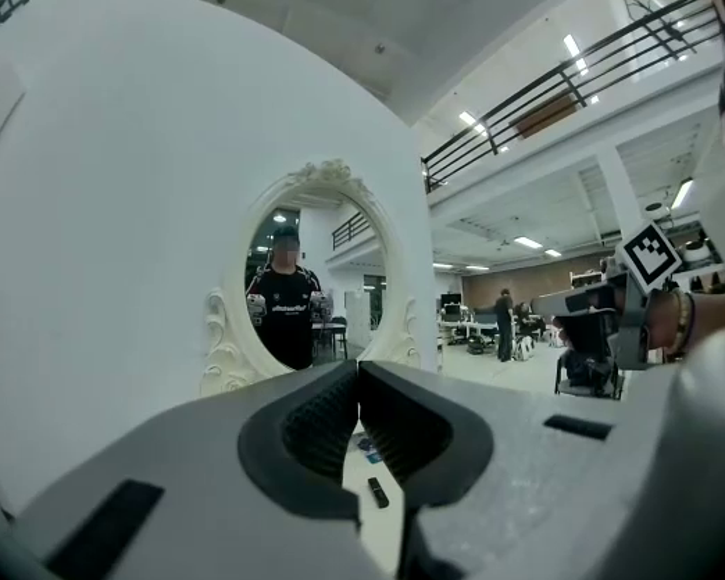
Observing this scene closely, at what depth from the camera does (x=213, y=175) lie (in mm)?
431

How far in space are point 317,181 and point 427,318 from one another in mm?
629

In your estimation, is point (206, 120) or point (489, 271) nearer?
point (206, 120)

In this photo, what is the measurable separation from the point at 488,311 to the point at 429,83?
538.0 centimetres

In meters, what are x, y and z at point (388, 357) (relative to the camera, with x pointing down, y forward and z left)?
(0.214, 0.659, -0.081)

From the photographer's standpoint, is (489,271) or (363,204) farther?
(489,271)

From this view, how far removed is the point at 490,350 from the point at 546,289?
8.691 feet

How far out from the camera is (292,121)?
54.6 cm

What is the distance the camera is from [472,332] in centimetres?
557.1

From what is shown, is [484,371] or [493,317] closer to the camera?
[484,371]

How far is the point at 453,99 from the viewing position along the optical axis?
11.173 feet

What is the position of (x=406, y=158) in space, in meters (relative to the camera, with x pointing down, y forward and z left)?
(-0.598, 0.840, -0.208)

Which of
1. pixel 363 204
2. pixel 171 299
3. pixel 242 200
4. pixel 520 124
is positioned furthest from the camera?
pixel 520 124

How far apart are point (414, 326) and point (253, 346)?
51.9cm

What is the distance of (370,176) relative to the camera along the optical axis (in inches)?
27.54

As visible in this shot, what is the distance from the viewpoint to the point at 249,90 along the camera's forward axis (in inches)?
18.55

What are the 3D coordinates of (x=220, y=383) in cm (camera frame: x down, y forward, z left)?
(23.5, 43.1, 33.5)

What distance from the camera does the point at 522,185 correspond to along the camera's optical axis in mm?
1998

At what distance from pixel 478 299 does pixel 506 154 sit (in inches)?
180.43

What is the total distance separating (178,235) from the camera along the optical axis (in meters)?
0.400

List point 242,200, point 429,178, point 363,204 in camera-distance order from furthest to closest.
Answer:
point 429,178 > point 363,204 > point 242,200

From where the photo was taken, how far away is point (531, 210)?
2950mm

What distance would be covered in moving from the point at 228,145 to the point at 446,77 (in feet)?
14.439
